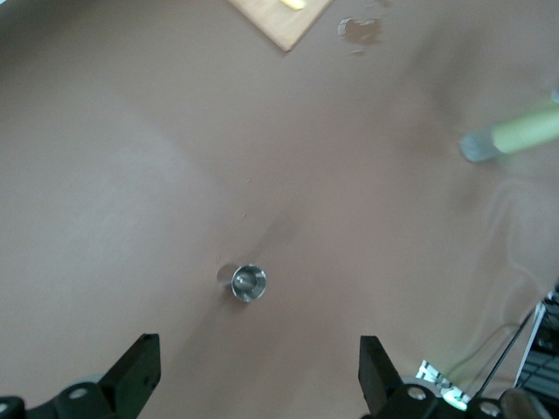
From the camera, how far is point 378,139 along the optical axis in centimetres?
69.9

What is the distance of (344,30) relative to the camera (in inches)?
27.41

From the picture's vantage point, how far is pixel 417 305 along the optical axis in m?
0.69

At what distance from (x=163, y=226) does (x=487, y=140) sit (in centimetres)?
69.1

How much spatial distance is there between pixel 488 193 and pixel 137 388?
88.1 cm

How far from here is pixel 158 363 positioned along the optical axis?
15.0 cm

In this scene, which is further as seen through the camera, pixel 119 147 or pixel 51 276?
pixel 119 147

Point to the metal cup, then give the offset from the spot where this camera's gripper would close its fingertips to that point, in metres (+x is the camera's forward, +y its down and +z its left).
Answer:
(247, 283), offset (0.296, 0.033, 0.037)

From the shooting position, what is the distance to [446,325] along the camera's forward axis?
714 millimetres

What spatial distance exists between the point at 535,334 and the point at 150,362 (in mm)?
968

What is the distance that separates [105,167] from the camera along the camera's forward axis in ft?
1.65

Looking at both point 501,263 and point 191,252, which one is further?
point 501,263

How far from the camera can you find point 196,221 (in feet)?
1.78

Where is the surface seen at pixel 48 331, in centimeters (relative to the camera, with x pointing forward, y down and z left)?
(45.4, 16.0, 31.7)

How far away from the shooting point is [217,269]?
548mm

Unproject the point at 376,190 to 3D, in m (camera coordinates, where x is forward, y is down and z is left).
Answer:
(0.684, -0.045, -0.191)

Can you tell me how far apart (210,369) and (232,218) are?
24.1cm

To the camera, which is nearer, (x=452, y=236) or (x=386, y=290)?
(x=386, y=290)
